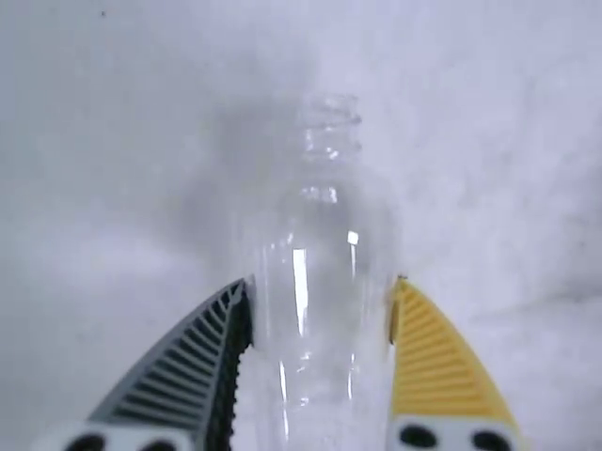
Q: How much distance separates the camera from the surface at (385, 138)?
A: Roughly 124 mm
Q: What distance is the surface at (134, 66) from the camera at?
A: Roughly 117 mm
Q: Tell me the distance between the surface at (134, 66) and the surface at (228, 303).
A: Roughly 70 mm
